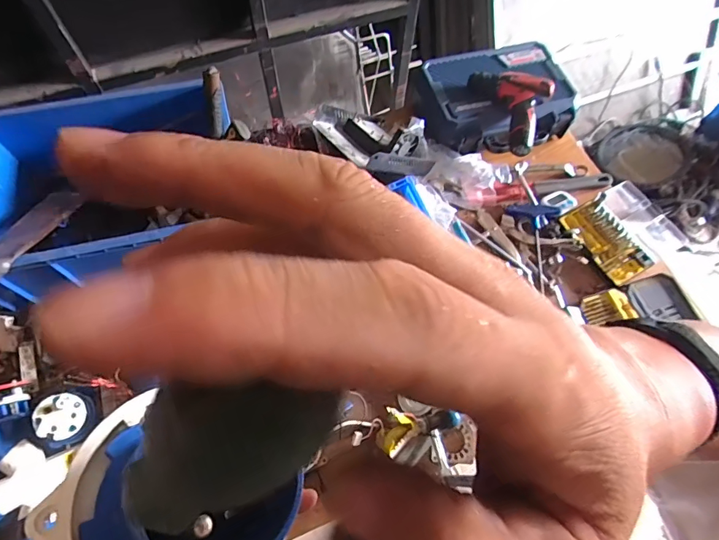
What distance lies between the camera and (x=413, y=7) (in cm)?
103.3

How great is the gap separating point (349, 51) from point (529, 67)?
1.810 ft

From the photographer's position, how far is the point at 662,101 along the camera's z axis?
2080 millimetres

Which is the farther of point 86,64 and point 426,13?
point 426,13

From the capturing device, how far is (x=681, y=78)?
2081 mm

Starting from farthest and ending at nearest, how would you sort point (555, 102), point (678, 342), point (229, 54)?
point (555, 102) → point (229, 54) → point (678, 342)

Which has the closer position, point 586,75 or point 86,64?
point 86,64

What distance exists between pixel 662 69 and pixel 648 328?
2.435m

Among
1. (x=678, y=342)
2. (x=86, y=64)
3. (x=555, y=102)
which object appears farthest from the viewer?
(x=555, y=102)

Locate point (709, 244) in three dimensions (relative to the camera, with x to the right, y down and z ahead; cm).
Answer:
(168.1, -12.2, 206.2)

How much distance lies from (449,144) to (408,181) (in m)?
0.202

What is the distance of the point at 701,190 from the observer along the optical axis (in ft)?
6.519

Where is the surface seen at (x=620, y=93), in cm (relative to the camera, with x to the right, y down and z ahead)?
(122.0, -82.5, 200.8)

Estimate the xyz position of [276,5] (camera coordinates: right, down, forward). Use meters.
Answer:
(-0.179, -0.573, 0.932)

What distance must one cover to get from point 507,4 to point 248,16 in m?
1.151

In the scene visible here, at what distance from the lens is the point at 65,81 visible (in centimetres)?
86.8

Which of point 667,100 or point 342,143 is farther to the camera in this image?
point 667,100

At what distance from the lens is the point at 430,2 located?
192.2 centimetres

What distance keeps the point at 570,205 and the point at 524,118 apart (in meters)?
0.231

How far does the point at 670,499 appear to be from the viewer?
287mm

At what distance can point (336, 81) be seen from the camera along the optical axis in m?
1.428

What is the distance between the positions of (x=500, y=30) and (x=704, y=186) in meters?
1.213

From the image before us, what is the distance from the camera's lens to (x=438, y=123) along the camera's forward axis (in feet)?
3.346
